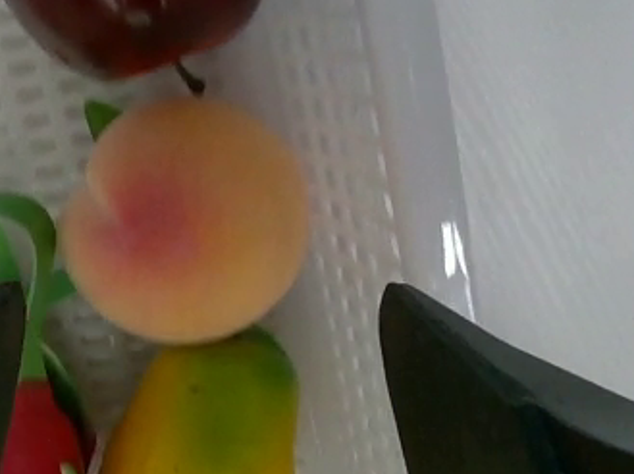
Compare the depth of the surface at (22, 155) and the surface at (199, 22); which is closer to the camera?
The surface at (199, 22).
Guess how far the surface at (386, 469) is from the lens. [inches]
9.6 inches.
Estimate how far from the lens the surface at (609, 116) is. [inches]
10.9 inches.
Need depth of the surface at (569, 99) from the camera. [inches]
10.8 inches.
